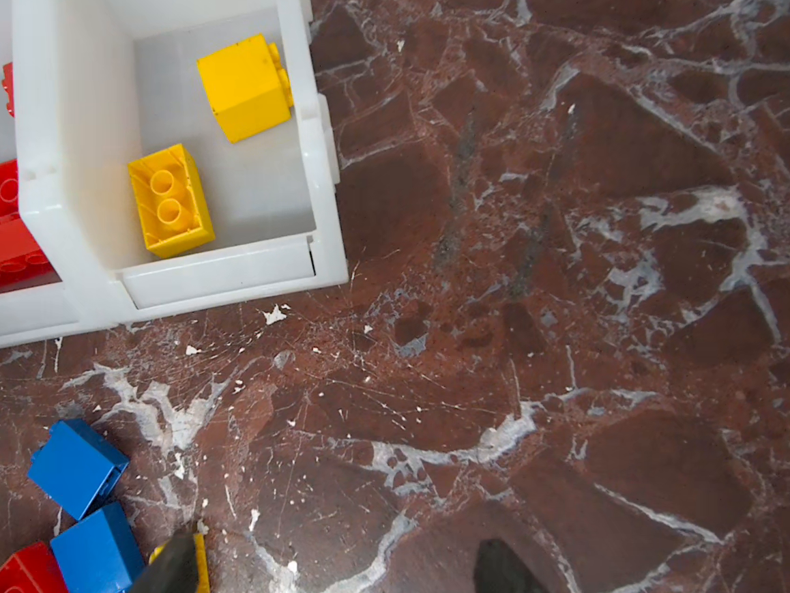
Cutting the photo along a vertical line between the yellow lego @ (244, 78) and the blue brick @ (76, 470), which half, right or left, would the blue brick @ (76, 470) end up in?
[a] right [b] left
-> [b] left
Would someone who claims the blue brick @ (76, 470) lies right of the image centre be mistaken?
[a] no [b] yes
-> [b] yes
